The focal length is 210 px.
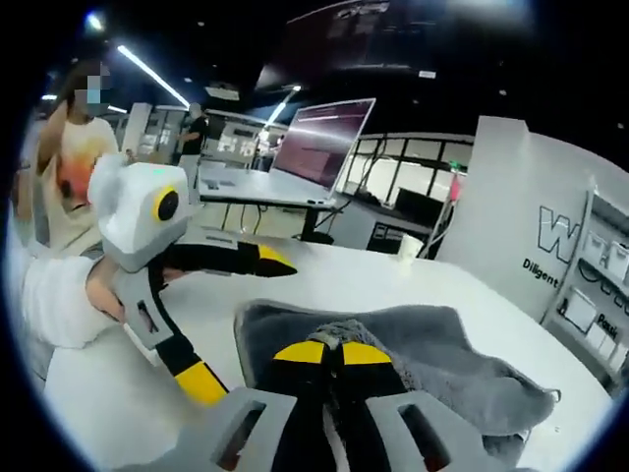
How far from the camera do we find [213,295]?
0.800 ft

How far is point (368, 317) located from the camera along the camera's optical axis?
27.0cm

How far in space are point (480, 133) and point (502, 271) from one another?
179.2 cm

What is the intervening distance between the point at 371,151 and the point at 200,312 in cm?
560.4

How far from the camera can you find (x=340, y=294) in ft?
1.162

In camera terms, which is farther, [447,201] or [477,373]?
[447,201]

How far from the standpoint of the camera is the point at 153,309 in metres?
0.090

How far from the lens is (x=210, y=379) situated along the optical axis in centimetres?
8.5

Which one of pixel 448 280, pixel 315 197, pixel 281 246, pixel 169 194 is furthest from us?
pixel 448 280

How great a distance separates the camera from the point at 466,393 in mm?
162

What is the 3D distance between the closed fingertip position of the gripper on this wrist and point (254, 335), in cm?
12.0

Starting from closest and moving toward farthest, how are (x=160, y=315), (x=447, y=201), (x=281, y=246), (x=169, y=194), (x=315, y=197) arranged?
1. (x=160, y=315)
2. (x=169, y=194)
3. (x=315, y=197)
4. (x=281, y=246)
5. (x=447, y=201)

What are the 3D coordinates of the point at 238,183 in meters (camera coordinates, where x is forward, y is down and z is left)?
(0.362, -0.119, 0.167)

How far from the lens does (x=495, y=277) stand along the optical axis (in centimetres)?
181.4

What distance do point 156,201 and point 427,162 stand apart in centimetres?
426.3

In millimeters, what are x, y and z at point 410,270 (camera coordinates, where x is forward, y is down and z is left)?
(594, 77, -258)

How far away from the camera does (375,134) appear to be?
4728 mm

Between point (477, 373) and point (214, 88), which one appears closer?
point (477, 373)

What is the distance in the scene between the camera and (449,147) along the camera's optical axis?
299.2 centimetres

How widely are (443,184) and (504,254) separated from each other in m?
1.829

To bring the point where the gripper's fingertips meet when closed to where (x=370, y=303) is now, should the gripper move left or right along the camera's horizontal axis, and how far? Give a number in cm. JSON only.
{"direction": "right", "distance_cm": 6.7}

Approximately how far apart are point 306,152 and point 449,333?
0.504 meters

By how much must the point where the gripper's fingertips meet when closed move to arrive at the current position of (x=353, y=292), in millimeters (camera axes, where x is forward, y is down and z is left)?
(246, 31, -40)

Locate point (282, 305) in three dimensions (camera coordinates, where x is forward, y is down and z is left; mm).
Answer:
(270, 81, 58)

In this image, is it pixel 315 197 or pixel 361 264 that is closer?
pixel 315 197

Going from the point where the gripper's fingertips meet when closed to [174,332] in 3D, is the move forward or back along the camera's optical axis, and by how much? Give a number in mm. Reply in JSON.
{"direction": "back", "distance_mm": 38}

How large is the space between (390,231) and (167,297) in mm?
2280
